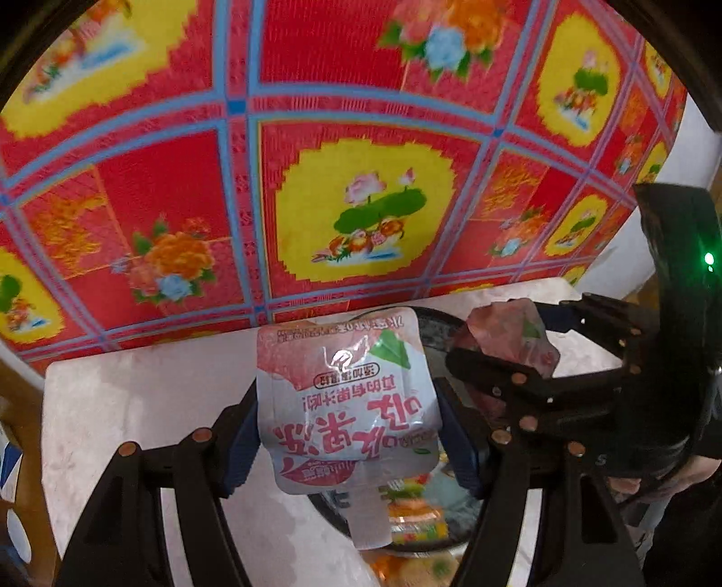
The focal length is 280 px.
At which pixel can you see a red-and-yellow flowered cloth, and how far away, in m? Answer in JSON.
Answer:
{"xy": [351, 208], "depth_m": 0.153}

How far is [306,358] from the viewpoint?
0.322 feet

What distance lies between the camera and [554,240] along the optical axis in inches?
10.16

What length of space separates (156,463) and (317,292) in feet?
0.54

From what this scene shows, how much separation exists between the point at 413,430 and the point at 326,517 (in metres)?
0.08

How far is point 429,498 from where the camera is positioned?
0.14 m

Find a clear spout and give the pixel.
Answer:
(369,519)

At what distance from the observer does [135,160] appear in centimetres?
8.3

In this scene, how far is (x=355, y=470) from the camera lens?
3.40 inches

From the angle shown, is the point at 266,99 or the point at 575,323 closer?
the point at 266,99

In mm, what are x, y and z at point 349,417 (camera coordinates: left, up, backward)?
(0, -38, -89)

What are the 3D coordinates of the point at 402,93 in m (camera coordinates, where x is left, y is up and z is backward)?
(-0.025, 0.101, -0.100)

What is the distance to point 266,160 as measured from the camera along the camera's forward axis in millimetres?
112

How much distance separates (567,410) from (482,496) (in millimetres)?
55

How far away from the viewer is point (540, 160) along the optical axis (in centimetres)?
15.1

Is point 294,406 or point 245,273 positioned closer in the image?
point 294,406

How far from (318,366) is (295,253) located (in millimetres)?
95

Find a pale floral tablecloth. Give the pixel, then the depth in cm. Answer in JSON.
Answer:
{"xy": [135, 398], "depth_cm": 14.7}

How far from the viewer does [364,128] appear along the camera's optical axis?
0.369ft

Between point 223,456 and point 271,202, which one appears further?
point 271,202
